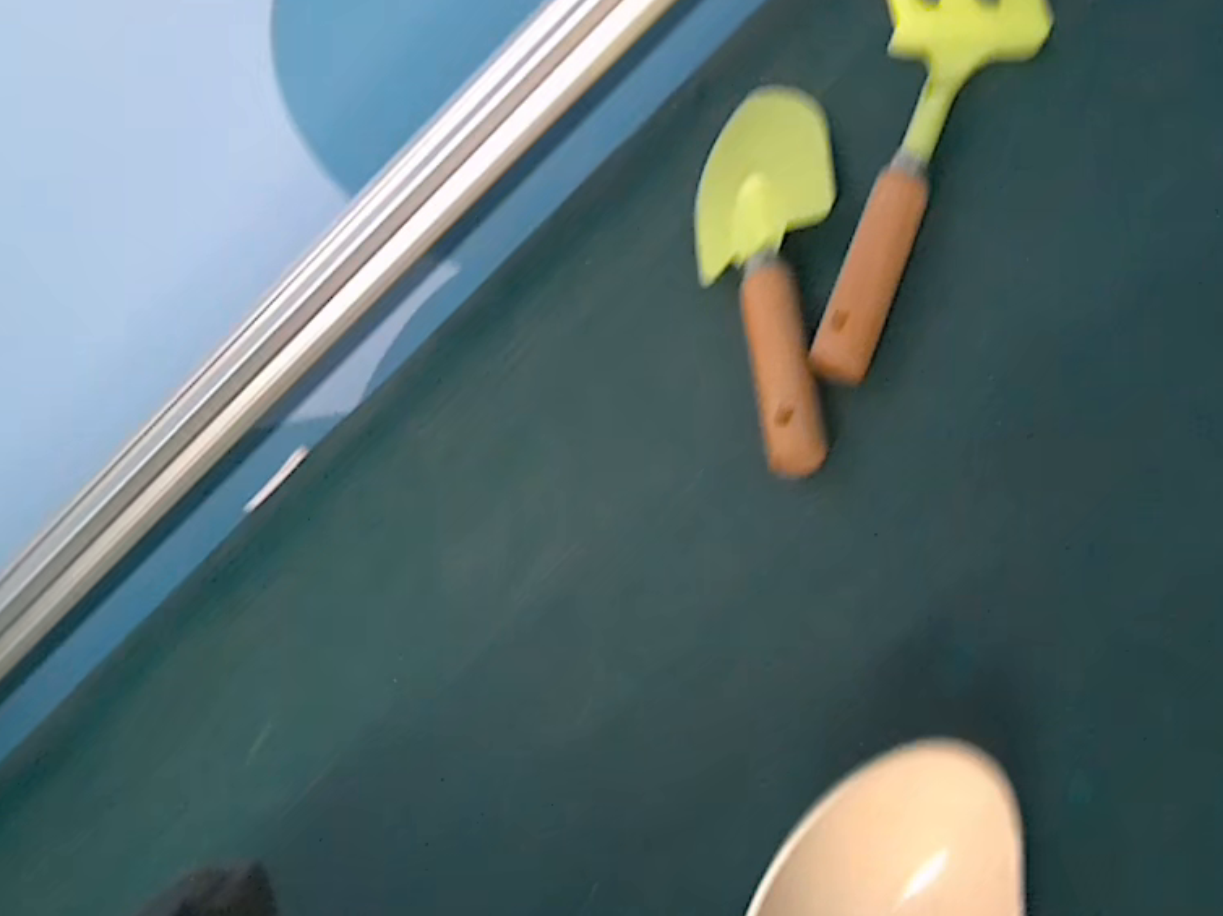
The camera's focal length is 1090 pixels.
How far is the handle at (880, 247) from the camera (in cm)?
42.3
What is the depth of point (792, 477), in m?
0.433
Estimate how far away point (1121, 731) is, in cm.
33.3
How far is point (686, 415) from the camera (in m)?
0.481
